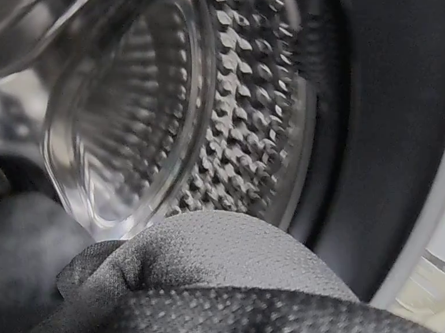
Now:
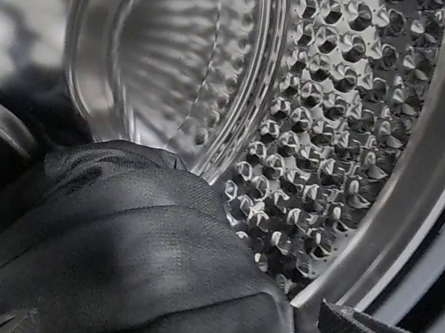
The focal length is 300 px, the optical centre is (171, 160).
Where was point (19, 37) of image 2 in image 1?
[4, 105]
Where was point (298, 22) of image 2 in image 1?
[220, 97]
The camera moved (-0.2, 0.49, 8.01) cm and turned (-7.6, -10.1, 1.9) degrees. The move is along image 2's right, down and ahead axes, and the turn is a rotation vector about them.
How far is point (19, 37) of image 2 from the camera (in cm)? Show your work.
Match in image 1: (4, 105)
Lens distortion: too large to triangulate
Estimated depth: about 18.5 cm
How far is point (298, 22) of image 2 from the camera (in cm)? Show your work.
Match in image 1: (220, 97)
Lens distortion: too large to triangulate
Estimated depth: about 26.9 cm
